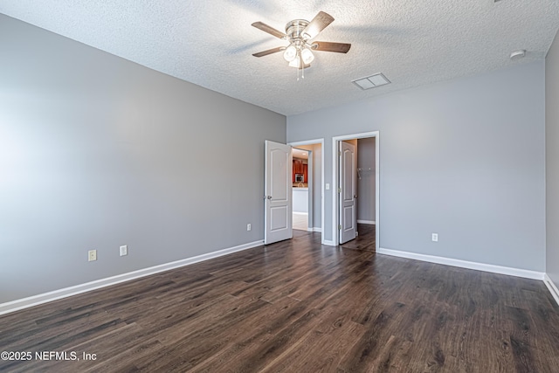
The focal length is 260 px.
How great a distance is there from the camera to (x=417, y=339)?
2.03 metres

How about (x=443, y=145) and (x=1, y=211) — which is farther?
(x=443, y=145)

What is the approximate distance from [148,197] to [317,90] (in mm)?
3129

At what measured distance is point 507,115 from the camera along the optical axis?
3.48 metres

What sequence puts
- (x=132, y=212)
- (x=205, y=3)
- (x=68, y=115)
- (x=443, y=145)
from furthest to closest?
(x=443, y=145) → (x=132, y=212) → (x=68, y=115) → (x=205, y=3)

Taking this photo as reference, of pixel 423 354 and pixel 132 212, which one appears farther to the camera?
pixel 132 212

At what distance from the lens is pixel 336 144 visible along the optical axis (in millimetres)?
5211

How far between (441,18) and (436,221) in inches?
111

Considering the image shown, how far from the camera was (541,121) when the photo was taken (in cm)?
326

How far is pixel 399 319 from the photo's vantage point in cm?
234

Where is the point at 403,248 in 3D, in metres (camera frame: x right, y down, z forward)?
(2.10, 1.05, 4.35)

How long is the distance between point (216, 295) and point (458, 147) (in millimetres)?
3976

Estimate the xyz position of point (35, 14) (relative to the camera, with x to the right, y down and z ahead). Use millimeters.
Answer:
(-2339, -1648, 2453)

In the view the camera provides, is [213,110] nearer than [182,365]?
No

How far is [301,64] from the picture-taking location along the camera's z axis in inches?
113

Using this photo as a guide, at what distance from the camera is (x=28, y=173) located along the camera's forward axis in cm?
259

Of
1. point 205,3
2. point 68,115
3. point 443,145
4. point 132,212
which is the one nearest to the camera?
point 205,3

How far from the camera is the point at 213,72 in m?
3.67

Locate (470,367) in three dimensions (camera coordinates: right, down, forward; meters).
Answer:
(1.28, 1.21, 1.71)

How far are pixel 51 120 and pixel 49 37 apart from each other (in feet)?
2.93

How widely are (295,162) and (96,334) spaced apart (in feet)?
38.7

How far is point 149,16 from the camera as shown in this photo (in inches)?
96.8

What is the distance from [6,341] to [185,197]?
2293 mm
